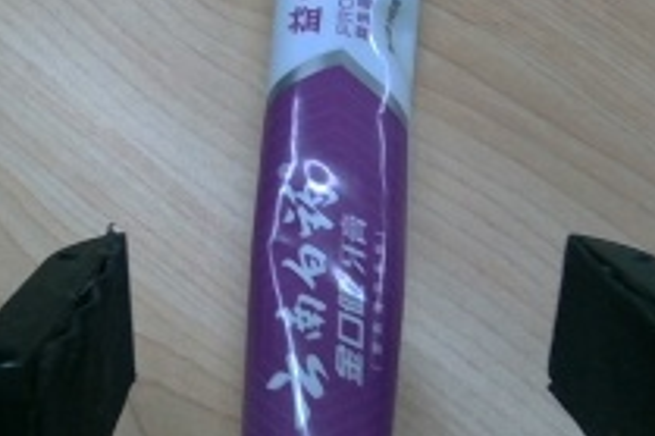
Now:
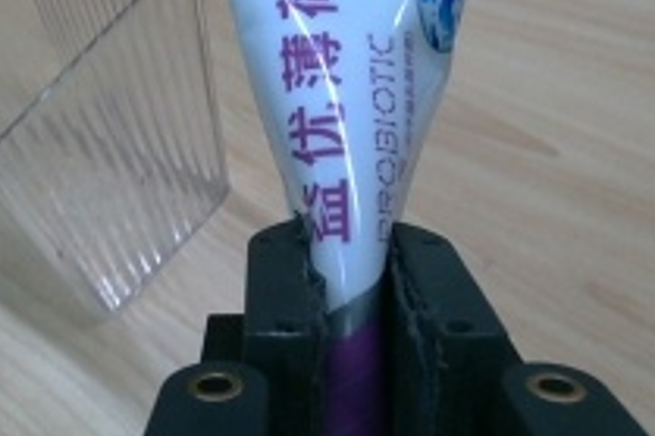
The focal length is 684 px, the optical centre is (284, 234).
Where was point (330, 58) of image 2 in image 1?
moved
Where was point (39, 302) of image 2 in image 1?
out of view
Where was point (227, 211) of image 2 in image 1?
out of view
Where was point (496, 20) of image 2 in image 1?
out of view
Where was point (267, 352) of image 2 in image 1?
on the gripper
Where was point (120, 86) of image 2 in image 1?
out of view
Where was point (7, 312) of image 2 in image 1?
out of view
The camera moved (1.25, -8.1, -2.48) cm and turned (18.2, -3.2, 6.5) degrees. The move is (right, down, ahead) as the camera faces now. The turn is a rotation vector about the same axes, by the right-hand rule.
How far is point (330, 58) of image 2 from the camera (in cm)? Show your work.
In image 1: it moved, so can't triangulate
Estimated depth ≈ 8.8 cm
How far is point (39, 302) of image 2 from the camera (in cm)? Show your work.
In image 1: out of view, so can't triangulate
Estimated depth ≈ 27.1 cm
